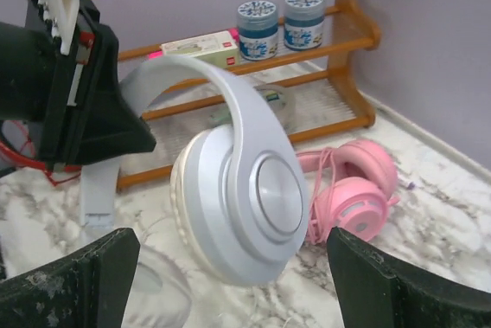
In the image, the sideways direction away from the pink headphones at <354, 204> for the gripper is left.
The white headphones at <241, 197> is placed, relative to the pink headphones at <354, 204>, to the left in this shot.
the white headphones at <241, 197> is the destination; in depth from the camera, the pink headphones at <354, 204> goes closer
